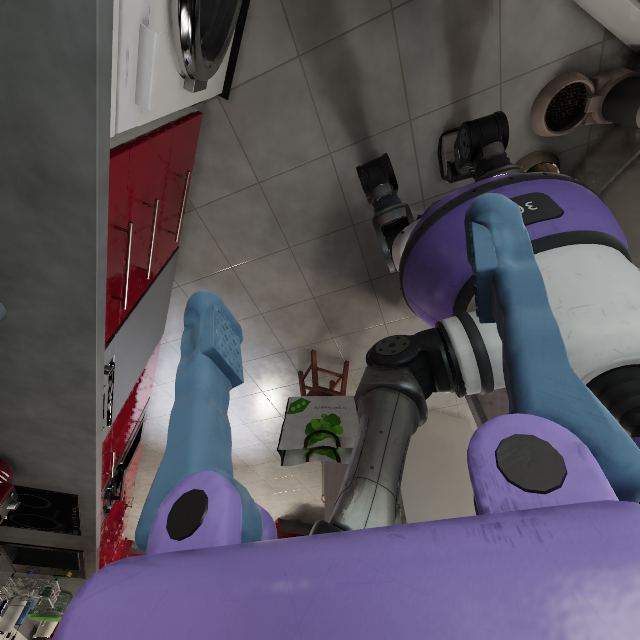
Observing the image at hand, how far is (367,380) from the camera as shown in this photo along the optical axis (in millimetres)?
472

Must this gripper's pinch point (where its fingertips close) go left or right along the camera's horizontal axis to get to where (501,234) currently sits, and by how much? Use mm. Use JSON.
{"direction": "right", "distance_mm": 48}

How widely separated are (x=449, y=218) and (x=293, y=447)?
143.4cm

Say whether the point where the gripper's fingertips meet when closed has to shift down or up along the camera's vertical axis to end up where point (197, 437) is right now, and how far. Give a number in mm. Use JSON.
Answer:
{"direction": "down", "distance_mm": 50}

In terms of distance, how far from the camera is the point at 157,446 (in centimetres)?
292.1

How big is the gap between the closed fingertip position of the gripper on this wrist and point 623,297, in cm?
45.0

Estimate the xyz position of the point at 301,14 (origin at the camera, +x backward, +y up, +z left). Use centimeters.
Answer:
(-107.5, 103.5, 6.3)

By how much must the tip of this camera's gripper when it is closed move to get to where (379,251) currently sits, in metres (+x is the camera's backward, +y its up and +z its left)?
(-1.509, 0.336, -0.300)

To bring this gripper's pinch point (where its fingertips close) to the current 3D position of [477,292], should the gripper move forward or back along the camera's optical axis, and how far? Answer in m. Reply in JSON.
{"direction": "back", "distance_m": 0.040}

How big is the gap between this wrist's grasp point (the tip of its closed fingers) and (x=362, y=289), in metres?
1.69

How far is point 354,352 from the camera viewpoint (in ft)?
6.96

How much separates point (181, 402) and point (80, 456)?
1.47 metres

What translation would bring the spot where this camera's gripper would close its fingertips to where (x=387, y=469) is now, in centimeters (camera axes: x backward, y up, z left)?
(-20.7, -18.0, -6.5)

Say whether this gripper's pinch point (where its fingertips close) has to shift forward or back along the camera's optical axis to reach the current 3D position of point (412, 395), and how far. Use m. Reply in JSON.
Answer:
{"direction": "forward", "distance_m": 0.305}

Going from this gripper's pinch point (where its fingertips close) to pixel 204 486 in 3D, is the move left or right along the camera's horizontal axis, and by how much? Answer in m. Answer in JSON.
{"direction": "left", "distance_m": 0.032}

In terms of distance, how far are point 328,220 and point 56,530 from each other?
216.4 centimetres

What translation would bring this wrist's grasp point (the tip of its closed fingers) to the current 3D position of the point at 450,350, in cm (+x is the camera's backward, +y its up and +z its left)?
(-32.6, -6.3, -18.2)

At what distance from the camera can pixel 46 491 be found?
1.37 m

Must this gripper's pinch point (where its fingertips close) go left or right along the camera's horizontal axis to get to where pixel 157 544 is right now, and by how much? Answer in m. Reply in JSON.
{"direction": "left", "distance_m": 0.039}

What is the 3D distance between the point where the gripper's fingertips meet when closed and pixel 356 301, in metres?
1.73
